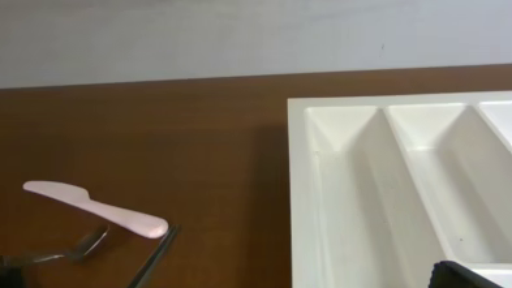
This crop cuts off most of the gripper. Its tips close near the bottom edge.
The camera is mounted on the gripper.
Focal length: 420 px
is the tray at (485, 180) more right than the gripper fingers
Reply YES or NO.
YES

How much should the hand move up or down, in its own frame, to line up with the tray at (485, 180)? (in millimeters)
Move 117 millimeters down.

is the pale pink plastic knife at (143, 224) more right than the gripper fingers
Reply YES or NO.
NO

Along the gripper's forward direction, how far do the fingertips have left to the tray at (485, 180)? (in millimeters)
232 millimeters along the approach axis.

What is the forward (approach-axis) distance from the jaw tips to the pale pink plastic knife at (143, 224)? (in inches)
8.7 inches.

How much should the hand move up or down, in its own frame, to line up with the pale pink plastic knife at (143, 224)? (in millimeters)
Go 154 millimeters down.

